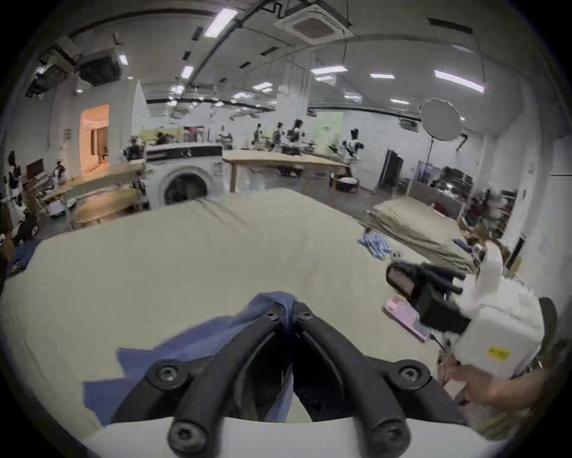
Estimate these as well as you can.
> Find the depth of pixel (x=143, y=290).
I'd say 296 millimeters.
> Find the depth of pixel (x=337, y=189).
I'd say 3840 millimeters.
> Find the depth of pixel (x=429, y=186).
I'd say 2348 millimeters.
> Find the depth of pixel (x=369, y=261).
I'd say 551 millimeters.
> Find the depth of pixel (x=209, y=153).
I'd say 1078 millimeters.
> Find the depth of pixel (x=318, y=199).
I'd say 3025 millimeters.
